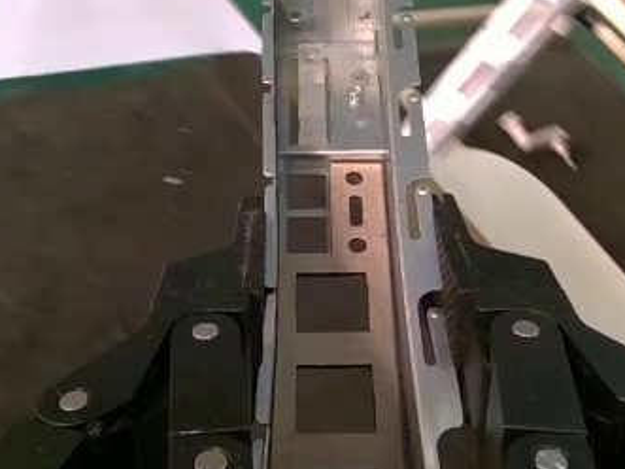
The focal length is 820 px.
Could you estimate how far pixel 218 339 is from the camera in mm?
117

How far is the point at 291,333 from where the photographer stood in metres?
0.15

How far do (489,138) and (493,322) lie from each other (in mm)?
1049

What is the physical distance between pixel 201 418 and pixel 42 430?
0.065ft

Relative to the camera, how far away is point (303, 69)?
18.1cm

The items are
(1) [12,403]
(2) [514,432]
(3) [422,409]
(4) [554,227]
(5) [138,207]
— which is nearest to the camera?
(2) [514,432]

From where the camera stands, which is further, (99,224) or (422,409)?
(99,224)

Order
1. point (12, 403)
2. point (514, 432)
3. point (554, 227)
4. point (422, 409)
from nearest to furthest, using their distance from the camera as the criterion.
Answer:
point (514, 432)
point (422, 409)
point (12, 403)
point (554, 227)

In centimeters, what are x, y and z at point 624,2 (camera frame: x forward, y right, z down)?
(79.9, 30.3, -22.6)

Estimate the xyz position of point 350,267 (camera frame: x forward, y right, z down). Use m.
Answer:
(0.159, 0.007, 0.006)

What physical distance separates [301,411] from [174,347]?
0.04 m

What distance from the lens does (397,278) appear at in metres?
0.16

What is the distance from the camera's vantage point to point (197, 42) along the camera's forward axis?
53.4 cm

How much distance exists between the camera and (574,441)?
98 mm

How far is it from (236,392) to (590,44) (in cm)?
151.4

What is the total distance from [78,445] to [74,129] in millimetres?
200

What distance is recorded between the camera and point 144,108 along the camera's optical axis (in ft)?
0.99

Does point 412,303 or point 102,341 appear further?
point 102,341

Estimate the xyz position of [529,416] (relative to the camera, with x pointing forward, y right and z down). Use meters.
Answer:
(0.101, 0.027, 0.022)

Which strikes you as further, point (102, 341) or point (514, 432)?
point (102, 341)

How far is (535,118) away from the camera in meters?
1.24

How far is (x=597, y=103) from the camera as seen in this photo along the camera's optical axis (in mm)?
1363

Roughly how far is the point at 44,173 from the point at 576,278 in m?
0.27
